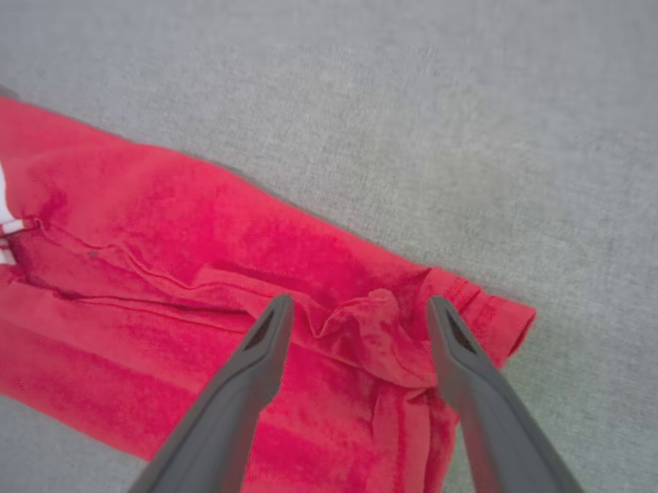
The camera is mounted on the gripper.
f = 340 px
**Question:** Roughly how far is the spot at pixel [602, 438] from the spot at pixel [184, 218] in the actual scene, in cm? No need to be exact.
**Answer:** Approximately 24 centimetres.

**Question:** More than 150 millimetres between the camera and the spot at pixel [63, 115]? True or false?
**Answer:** True.

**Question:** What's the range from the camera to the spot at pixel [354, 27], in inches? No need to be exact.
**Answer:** Approximately 9 inches.

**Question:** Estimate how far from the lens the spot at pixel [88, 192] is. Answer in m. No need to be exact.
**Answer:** Approximately 0.21 metres.

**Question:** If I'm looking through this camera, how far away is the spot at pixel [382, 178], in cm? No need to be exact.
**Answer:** Approximately 19 centimetres.

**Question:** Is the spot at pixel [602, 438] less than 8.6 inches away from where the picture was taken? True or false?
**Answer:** True.

